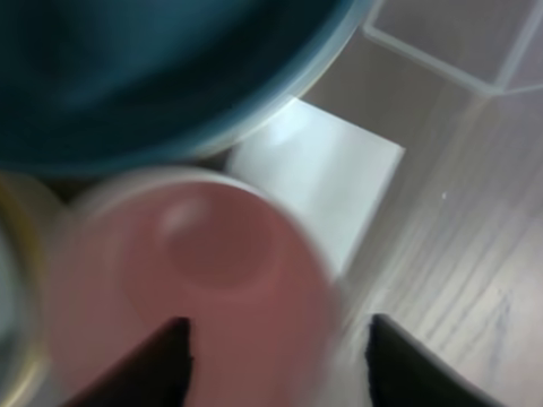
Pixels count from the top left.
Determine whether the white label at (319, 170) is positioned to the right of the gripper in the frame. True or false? true
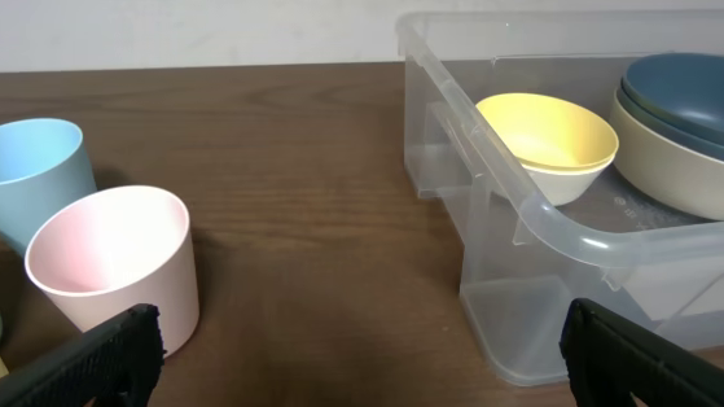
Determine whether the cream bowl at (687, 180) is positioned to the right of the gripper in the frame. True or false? true
